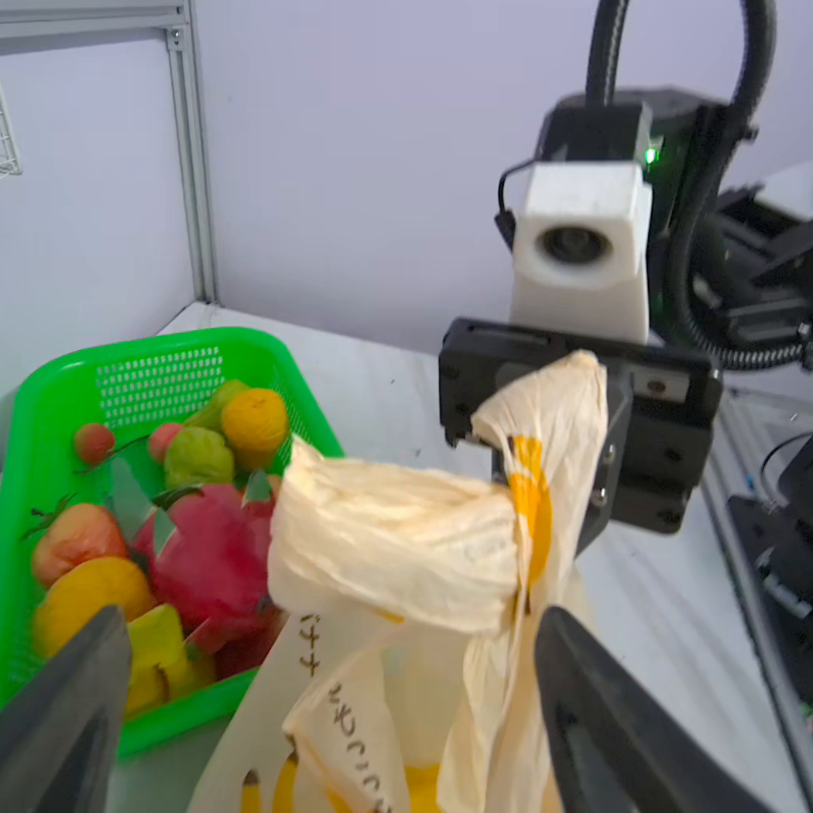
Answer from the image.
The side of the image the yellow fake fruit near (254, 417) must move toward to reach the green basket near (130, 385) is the left.
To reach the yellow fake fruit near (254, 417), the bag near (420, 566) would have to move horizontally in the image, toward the left.
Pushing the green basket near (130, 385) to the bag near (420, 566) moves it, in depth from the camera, closer
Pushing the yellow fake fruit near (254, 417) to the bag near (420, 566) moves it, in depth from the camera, closer
